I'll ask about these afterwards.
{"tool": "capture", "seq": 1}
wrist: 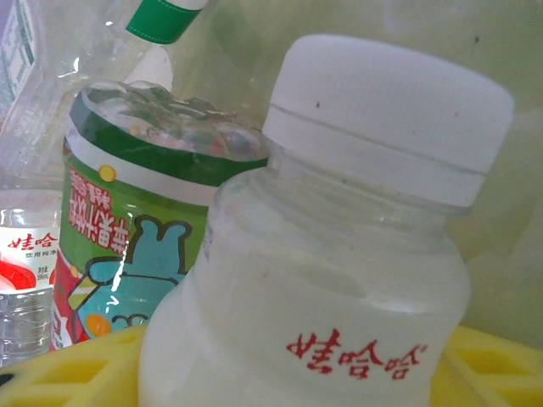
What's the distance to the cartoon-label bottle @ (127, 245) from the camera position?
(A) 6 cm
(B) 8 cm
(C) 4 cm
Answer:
B
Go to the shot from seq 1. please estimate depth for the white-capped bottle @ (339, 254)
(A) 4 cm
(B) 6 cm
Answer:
B
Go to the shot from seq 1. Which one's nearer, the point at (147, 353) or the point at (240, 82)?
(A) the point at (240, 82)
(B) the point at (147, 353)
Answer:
B
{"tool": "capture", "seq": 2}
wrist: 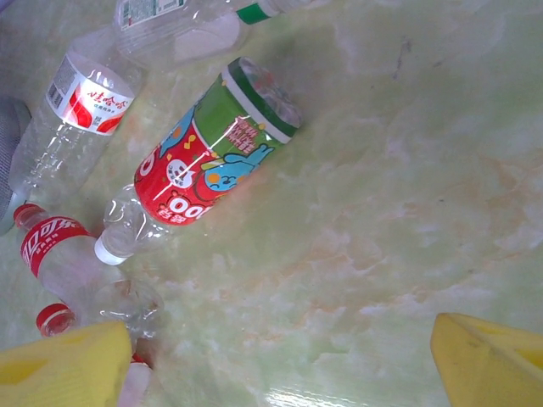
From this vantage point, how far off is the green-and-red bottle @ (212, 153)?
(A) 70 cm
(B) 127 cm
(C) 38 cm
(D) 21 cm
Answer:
D
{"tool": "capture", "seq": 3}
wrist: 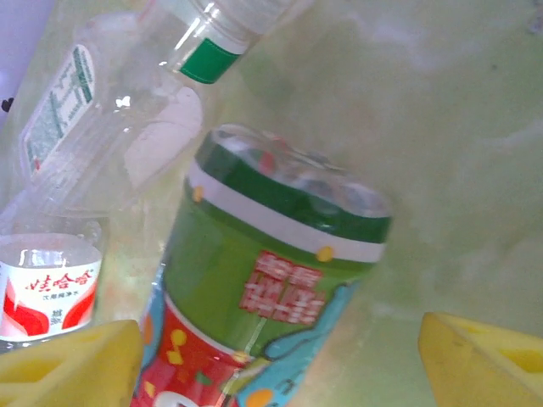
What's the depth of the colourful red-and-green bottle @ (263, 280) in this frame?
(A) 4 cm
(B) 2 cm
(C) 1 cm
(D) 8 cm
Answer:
D
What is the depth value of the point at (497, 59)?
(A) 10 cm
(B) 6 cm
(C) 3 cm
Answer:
A
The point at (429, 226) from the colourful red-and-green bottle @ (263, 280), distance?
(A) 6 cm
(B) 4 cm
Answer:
A
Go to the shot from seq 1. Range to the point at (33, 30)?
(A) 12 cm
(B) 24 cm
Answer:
A
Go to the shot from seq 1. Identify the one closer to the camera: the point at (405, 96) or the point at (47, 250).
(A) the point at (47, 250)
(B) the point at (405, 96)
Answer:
B
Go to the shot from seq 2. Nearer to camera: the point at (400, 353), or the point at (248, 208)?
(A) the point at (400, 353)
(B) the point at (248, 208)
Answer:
A
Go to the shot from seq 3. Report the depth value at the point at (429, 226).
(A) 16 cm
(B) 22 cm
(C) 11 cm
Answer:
C
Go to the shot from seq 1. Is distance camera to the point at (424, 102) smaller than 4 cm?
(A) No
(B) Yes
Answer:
A
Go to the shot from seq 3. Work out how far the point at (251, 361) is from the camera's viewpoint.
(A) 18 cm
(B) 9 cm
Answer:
B
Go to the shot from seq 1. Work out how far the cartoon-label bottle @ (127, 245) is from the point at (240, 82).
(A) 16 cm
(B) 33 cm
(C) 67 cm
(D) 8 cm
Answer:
D
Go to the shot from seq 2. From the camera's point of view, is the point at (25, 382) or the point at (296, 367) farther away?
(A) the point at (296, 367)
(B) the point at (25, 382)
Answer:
A
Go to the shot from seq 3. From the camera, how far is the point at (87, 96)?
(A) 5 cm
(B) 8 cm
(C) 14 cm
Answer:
C
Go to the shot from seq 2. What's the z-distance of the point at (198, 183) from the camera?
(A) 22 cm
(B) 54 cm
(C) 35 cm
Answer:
A
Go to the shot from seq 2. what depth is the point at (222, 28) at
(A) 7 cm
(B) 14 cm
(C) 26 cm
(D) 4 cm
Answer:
C
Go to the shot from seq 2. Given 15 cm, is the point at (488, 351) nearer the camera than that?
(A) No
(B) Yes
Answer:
B
